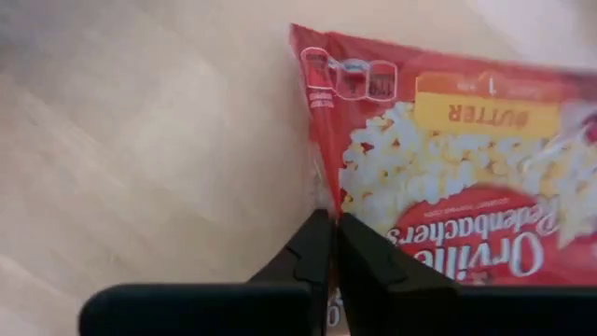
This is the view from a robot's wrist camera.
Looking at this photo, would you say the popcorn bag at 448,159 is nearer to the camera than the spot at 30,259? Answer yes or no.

No

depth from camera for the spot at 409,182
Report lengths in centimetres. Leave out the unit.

12.2

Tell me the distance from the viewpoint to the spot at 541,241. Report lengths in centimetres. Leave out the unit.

13.4

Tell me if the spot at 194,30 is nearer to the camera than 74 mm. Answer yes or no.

No

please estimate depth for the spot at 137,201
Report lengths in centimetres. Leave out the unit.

10.9

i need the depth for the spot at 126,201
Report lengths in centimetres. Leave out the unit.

10.9

